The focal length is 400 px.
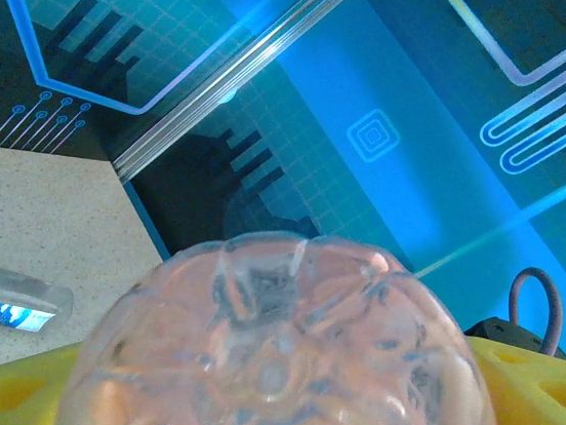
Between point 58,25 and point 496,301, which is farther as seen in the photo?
point 496,301

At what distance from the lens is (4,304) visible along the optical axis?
1.456ft

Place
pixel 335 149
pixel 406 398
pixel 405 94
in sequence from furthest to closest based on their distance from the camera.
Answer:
pixel 335 149, pixel 405 94, pixel 406 398

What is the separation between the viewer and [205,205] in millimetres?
819

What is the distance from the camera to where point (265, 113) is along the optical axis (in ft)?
2.515

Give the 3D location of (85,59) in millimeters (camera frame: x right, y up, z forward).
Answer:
(-284, 221, 571)

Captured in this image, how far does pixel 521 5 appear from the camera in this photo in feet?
1.975

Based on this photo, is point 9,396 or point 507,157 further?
point 507,157

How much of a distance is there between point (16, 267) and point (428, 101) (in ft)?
2.190

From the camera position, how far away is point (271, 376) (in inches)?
2.38

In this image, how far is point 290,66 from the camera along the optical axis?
745mm

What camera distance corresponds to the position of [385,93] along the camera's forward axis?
0.687m

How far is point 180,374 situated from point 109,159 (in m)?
0.860

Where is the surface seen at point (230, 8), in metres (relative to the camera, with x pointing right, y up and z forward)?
(-0.085, 0.328, 0.637)

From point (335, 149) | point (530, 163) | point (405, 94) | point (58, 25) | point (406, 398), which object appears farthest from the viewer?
point (335, 149)

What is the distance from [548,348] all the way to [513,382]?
0.220 metres

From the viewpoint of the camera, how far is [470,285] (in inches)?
25.58

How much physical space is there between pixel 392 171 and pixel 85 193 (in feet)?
1.811

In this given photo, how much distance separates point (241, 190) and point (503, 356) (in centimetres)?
72.6

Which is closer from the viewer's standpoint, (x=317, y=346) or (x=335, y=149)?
(x=317, y=346)

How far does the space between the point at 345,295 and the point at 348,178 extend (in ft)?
2.156

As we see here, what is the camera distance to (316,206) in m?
0.737

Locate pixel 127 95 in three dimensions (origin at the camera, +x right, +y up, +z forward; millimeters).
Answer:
(-270, 202, 691)
